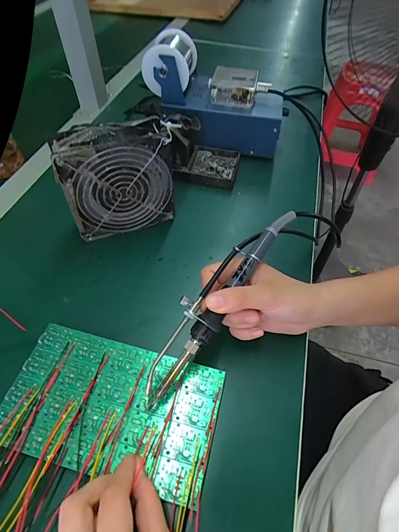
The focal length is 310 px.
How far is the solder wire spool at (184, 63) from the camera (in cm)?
45.0
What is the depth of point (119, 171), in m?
0.342
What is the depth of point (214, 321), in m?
0.261
